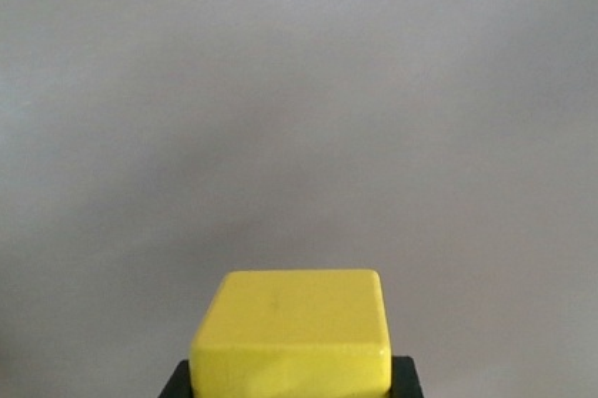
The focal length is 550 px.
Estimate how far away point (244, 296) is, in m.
0.160
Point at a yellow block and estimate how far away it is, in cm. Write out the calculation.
Pixel: (291, 348)
Edges: (194, 391), (387, 391)
Size in the image = 387 - 194 = 193 px
Real size ≈ 4.8 cm
Depth = focal length * real size / size in the image = 550 * 4.8 / 193 = 13.7 cm
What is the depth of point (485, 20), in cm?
33.3
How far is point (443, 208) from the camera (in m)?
0.373
